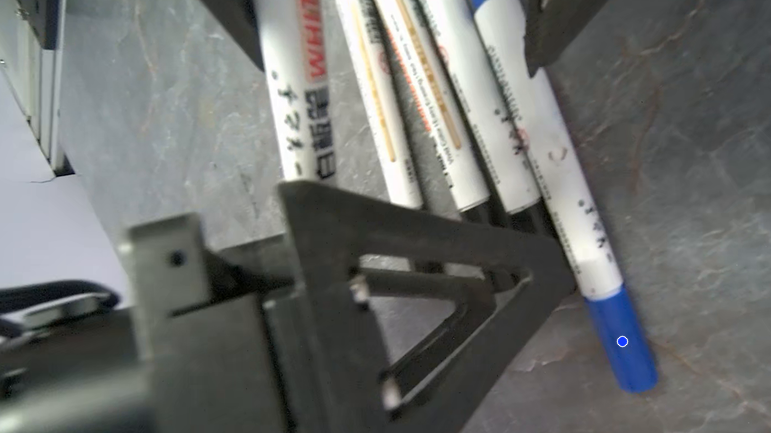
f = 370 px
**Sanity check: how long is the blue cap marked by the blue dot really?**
~35 millimetres

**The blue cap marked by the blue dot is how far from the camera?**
~130 millimetres

